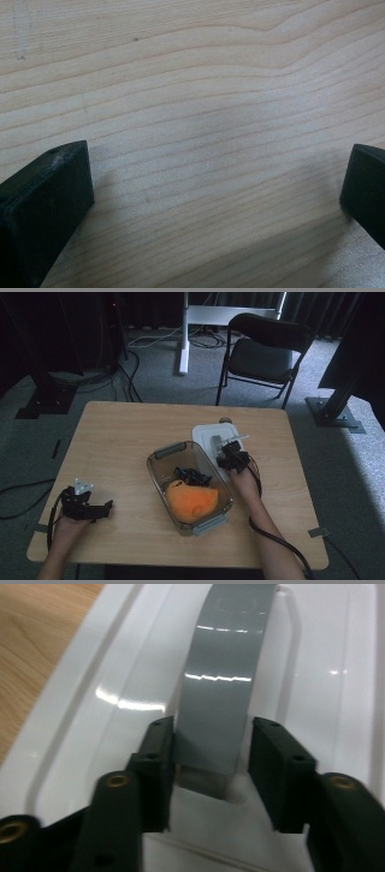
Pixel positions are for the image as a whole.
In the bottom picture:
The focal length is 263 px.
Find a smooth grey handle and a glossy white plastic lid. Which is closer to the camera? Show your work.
Smooth grey handle: pixel (227, 668), depth ≈ 8.2 cm
Glossy white plastic lid: pixel (347, 674), depth ≈ 13.9 cm
Depths: 8.2 < 13.9
Closer: smooth grey handle
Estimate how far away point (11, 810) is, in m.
0.112
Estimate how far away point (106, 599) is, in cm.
15.6
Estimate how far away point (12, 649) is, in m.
0.142
